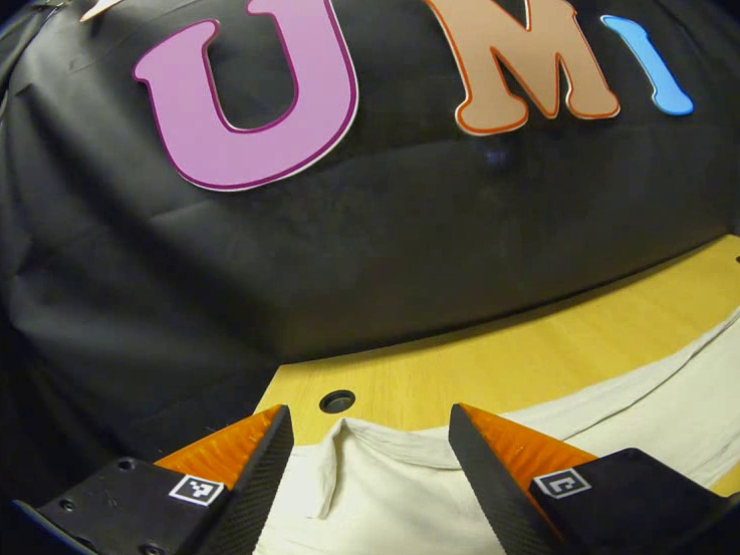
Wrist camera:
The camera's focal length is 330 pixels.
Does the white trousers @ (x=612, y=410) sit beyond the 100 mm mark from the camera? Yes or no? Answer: Yes.
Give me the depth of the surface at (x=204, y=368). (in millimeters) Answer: 482
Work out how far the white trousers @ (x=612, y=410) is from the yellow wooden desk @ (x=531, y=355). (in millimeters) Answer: 172
